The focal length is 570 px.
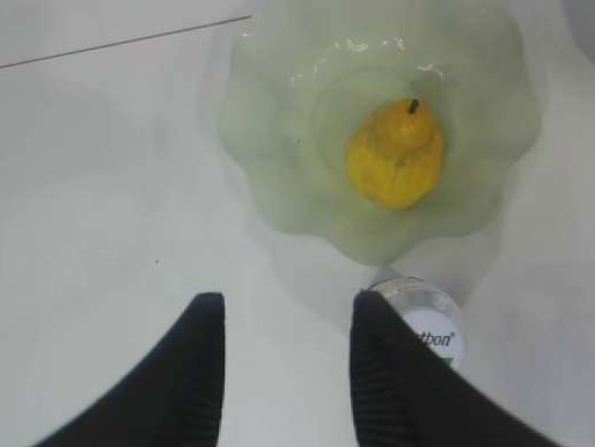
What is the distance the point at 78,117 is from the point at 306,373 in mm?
279

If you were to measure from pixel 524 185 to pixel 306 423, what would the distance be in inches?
9.19

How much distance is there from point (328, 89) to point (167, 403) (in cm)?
39.4

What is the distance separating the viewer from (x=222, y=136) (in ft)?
1.309

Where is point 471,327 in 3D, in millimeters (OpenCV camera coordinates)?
(123, 73, 417)

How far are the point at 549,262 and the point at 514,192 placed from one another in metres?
0.054

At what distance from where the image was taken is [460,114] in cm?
42.8

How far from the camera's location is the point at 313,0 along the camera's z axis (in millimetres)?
415

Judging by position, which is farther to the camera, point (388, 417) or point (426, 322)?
point (426, 322)

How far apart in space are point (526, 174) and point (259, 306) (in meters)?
0.220

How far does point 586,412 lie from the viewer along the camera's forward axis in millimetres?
401

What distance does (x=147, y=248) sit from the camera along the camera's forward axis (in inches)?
17.72

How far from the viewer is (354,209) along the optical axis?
1.400ft

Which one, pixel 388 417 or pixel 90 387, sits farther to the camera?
pixel 90 387

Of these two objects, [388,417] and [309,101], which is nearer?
[388,417]

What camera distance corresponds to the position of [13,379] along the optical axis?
0.449 metres

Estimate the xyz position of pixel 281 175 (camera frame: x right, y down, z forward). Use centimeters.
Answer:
(-1.2, -3.5, 41.8)

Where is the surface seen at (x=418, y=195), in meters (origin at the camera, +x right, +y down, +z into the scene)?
(0.082, -0.019, 0.388)

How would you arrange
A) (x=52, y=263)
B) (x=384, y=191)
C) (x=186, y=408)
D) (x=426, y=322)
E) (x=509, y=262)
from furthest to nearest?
(x=52, y=263) → (x=509, y=262) → (x=384, y=191) → (x=426, y=322) → (x=186, y=408)

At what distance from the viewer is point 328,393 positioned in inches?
16.58

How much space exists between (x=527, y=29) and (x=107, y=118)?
0.343 metres

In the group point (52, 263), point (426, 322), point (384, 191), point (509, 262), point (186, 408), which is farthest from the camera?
point (52, 263)

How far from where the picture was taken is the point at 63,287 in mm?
454
